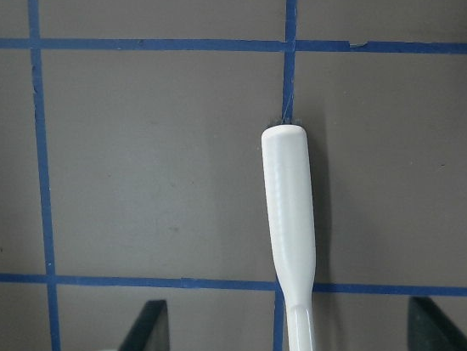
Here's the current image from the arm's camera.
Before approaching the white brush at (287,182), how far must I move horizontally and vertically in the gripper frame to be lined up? Right by 0.013 metres and up by 0.028 metres.
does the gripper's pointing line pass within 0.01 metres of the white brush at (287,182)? No.
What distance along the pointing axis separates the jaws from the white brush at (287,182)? 0.171 metres.
